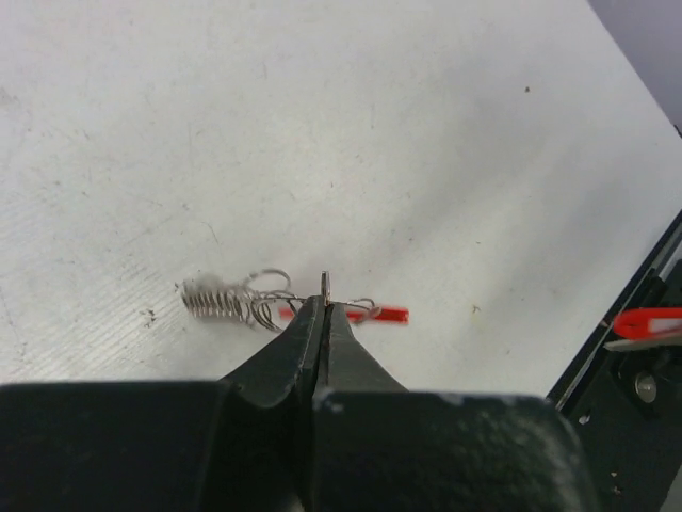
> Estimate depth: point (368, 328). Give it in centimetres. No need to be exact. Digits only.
33
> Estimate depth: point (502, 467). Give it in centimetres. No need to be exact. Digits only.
3
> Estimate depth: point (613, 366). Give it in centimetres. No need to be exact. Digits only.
42
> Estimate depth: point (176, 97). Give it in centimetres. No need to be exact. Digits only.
31
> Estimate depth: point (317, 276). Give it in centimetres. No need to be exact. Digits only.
32
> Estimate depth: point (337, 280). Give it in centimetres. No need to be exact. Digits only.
33
